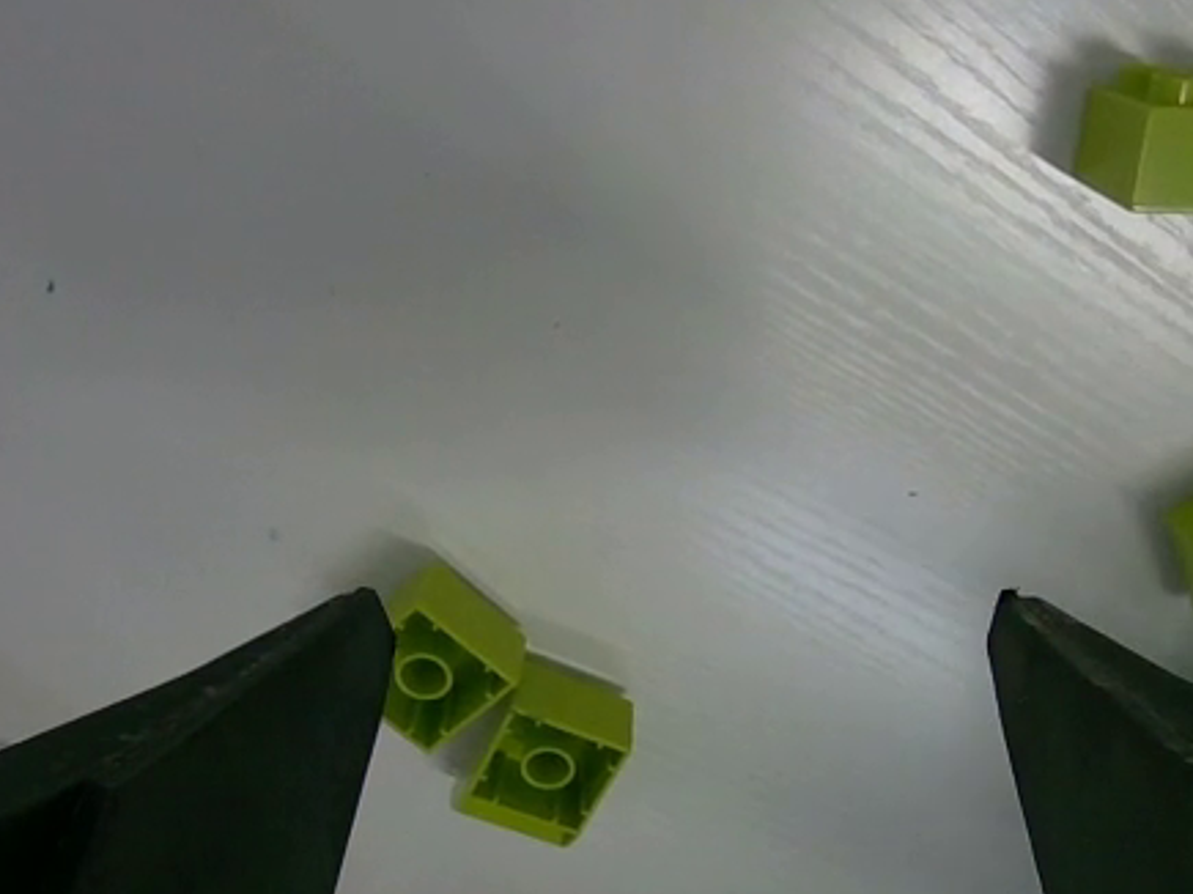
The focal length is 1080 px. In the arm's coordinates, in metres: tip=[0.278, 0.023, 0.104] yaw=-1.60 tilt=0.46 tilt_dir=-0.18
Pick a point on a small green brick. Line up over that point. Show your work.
Small green brick: pixel (563, 741)
Going straight down, the gripper lands at: (668, 382)
Gap right in the picture ≈ -0.029 m
Gap up in the picture ≈ -0.086 m
Picture right, in the arm's axes = (cos(yaw), sin(yaw)) = (cos(-1.60), sin(-1.60)) = (-0.029, -1.000)
Picture up, in the arm's axes = (-sin(yaw), cos(yaw)) = (1.000, -0.029)
Move = gap right · picture right + gap up · picture up = -0.029 · (-0.029, -1.000) + (-0.086) · (1.000, -0.029) = (-0.085, 0.031) m
Goal = tip + move = (0.278, 0.023) + (-0.085, 0.031) = (0.193, 0.054) m
Distance to move = √((-0.085)² + 0.031²) = 0.090 m
Already lined up (within 0.02 m)? 0.090 ≥ 0.02, so no
